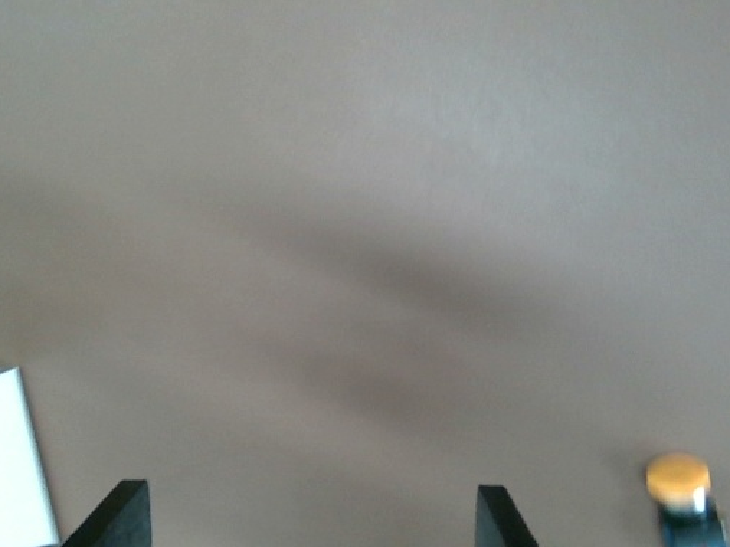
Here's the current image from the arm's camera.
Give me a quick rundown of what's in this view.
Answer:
Mostly a plain grey-brown surface with soft shadows across the middle. Two dark gripper fingertips poke in at the bottom edge, a flat white item is cut off at the left, and something with a rounded orange top and a dark bluish body is at the lower right. The image is a bit blurry.
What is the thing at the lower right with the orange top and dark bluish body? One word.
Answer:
Bottle
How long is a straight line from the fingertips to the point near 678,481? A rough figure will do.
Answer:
320 millimeters.
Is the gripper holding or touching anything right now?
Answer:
No, nothing between the fingers.
